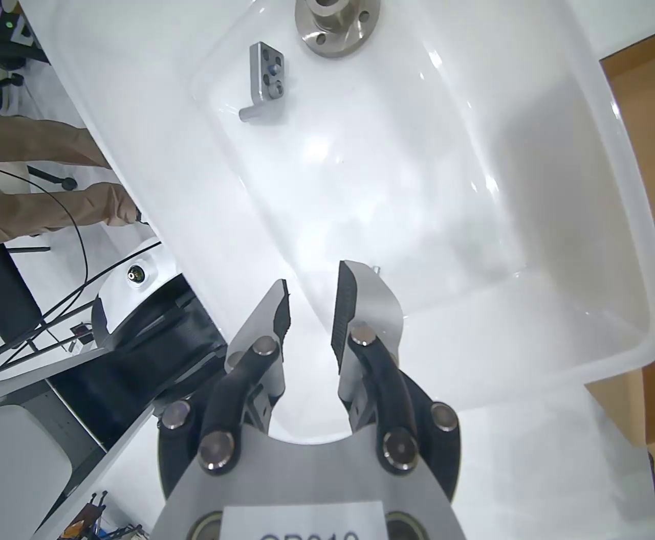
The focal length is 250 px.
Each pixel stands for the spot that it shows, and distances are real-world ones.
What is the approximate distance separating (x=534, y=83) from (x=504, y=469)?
0.345m

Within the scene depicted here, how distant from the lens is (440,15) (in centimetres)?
14.1

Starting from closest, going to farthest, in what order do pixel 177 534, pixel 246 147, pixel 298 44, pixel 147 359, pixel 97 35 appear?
pixel 177 534 → pixel 97 35 → pixel 298 44 → pixel 246 147 → pixel 147 359

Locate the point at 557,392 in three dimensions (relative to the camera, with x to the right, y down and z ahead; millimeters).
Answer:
(208, 106, 198)

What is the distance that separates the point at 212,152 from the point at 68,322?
176.4cm

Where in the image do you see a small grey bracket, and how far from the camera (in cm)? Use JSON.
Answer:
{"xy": [266, 82], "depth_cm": 17.0}

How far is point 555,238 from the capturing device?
0.552 ft

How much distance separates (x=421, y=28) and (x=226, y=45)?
0.146 meters

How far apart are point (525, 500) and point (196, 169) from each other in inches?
18.72

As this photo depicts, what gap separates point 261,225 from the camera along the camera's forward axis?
0.760 feet

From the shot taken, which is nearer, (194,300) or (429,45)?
(429,45)

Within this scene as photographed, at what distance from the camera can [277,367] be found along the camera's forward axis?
0.082m

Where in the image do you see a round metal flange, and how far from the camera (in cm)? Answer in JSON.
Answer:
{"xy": [334, 25], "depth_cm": 15.5}

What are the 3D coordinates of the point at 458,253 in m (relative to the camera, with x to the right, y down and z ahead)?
(0.112, -0.012, 0.195)

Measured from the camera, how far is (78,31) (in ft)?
0.398

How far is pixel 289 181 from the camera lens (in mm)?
213

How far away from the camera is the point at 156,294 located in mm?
647

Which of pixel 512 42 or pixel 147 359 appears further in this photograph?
pixel 147 359

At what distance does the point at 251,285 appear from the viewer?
23.9cm
